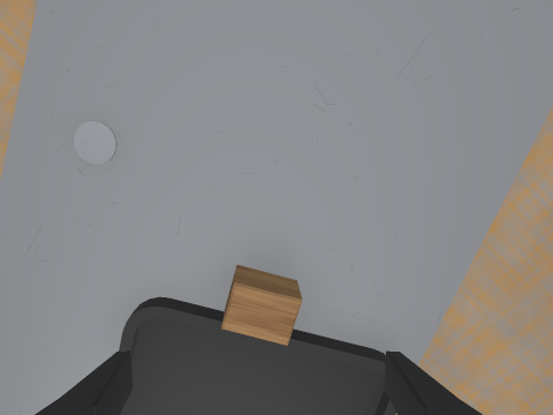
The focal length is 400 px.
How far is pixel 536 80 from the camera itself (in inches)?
9.18

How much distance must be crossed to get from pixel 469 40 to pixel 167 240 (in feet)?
0.66

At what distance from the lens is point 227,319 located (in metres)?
0.22

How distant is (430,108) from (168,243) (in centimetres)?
17.0

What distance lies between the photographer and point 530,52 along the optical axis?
0.756 ft

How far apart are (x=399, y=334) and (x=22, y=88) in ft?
0.88

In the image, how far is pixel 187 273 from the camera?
244 millimetres

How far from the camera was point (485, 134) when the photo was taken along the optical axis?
237 mm

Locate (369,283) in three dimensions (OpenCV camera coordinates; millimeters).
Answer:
(57, 47, 251)

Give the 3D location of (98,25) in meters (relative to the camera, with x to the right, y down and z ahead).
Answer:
(-0.097, -0.098, 0.216)

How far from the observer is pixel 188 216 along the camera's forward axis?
0.24m

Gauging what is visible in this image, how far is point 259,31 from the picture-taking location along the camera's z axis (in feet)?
0.72

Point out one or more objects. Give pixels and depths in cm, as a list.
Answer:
- block (262, 304): 21.6 cm
- tray (251, 406): 26.0 cm

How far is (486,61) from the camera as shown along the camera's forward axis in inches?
9.06
